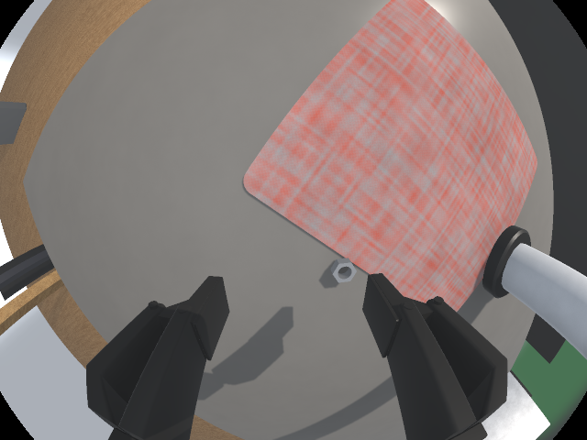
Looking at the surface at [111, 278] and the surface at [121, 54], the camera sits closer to the surface at [121, 54].
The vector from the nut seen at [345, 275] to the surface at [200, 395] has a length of 11 in.
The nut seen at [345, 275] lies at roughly 6 in from the camera.
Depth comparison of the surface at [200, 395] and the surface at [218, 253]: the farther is the surface at [200, 395].
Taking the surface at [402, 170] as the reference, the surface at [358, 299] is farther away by 1 in.
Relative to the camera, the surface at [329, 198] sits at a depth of 6 in.
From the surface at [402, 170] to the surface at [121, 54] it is 10 in.
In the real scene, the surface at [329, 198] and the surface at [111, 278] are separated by 9 in, point to point.
